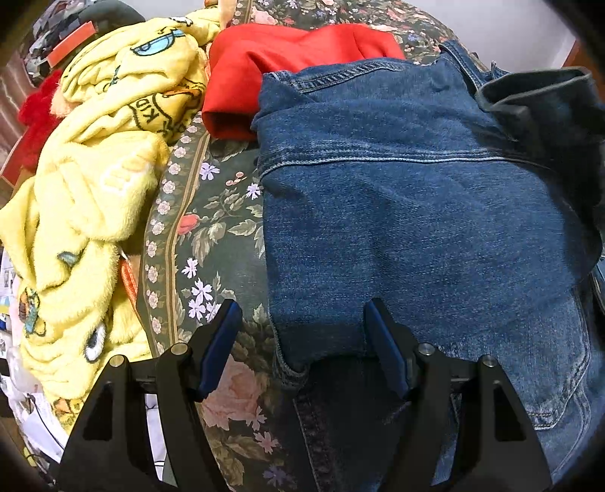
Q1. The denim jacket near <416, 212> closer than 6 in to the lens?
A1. Yes.

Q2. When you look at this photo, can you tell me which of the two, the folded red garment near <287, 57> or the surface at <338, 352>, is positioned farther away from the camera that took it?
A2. The folded red garment near <287, 57>.

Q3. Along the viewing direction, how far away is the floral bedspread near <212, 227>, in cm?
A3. About 14.4 cm.

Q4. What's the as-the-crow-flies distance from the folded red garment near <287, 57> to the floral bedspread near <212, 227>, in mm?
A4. About 153 mm.

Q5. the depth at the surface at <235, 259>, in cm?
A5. About 13.3 cm.

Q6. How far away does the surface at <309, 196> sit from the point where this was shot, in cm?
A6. About 11.9 cm.

